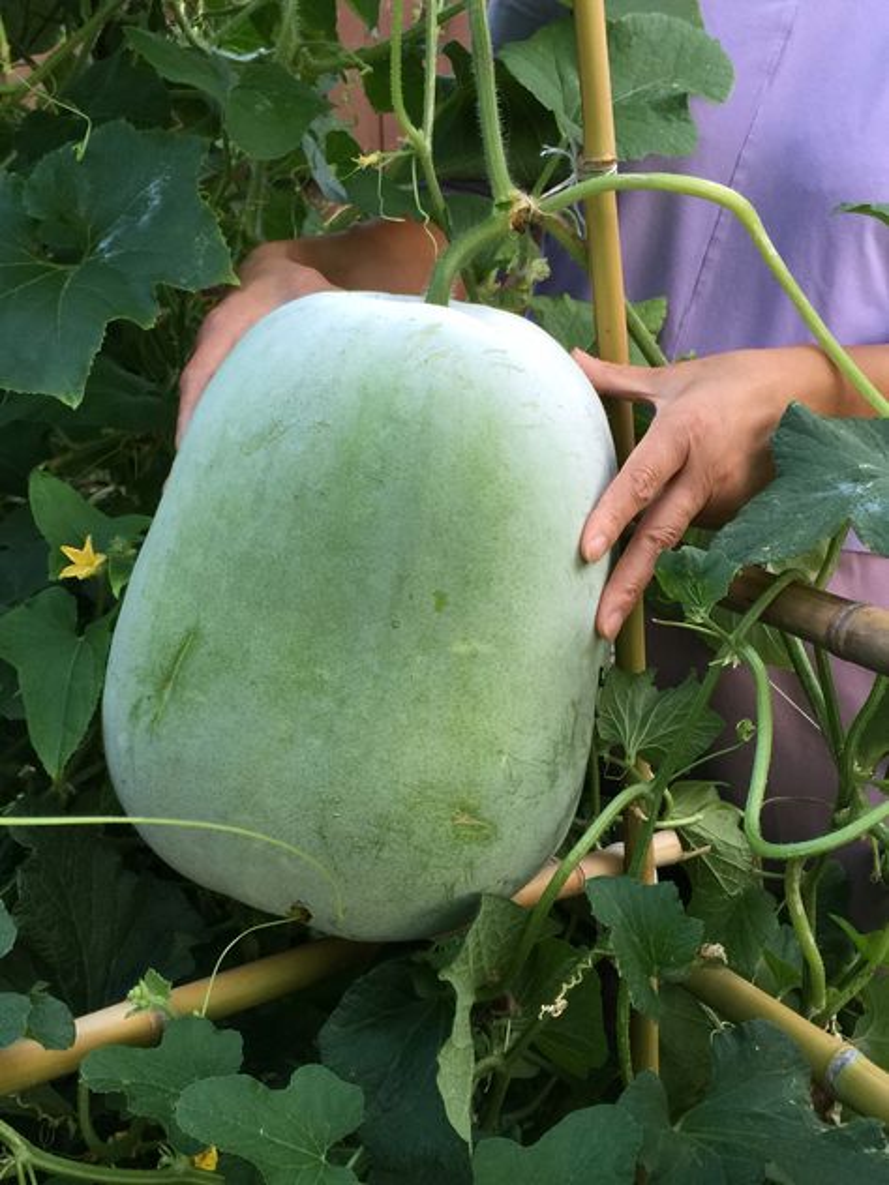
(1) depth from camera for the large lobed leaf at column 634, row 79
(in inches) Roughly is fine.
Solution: About 59in
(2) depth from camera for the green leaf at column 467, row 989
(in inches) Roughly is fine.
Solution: About 48in
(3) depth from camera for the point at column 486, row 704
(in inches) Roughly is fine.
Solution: About 47in
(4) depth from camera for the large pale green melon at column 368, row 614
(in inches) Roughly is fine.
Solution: About 47in
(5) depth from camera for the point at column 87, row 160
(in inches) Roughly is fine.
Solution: About 57in
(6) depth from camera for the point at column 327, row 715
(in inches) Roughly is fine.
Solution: About 47in
